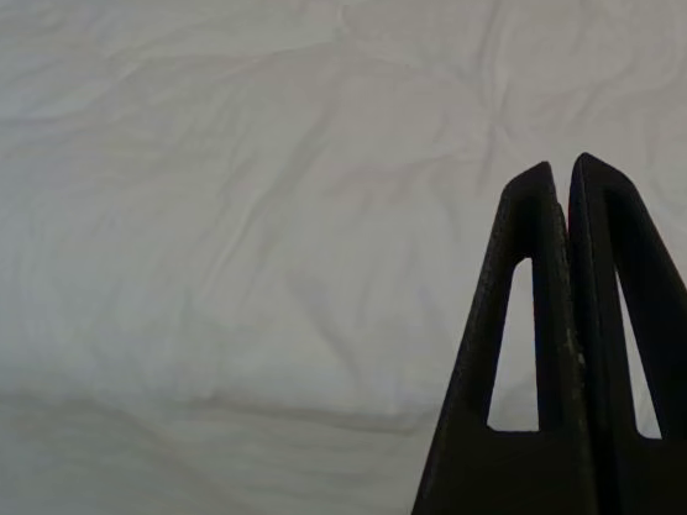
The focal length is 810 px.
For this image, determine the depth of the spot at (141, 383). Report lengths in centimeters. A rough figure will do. Depth: 47 cm.
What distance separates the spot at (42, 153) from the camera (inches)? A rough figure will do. It's roughly 23 in from the lens.
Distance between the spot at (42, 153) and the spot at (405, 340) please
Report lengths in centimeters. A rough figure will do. I get 29 cm.
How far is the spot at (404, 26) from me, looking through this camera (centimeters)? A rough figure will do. Around 69 cm.
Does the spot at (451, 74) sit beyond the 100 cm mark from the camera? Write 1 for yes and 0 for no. 0
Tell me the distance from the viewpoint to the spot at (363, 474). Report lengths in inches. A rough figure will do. About 19 in.
